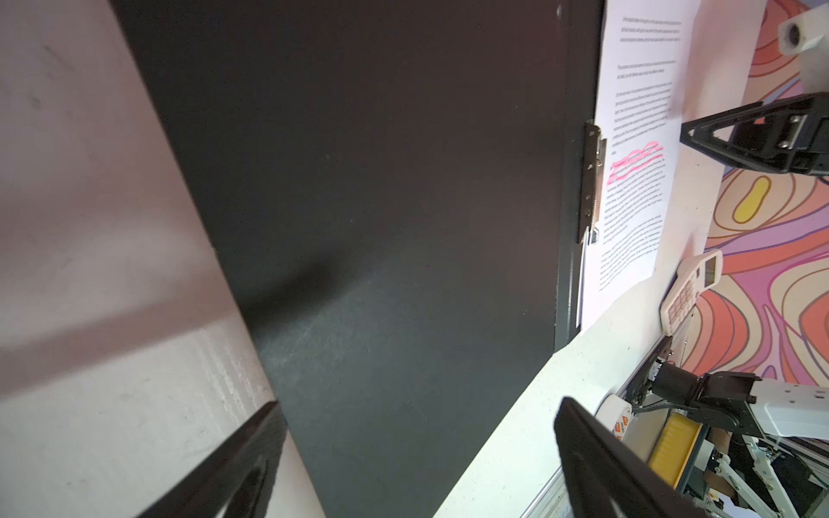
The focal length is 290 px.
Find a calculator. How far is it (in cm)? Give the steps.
Position in the image: (700, 268)
Opposite edges: (661, 316), (718, 249)
Apparent span = √((718 − 661)² + (316 − 249)²) = 88 px
Physical span ≈ 15.2 cm
Depth = focal length × physical span ÷ apparent span = 290 × 15.2 ÷ 88 = 50.1 cm
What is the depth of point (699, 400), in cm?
48.1
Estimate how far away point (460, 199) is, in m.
0.16
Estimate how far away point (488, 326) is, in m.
0.20
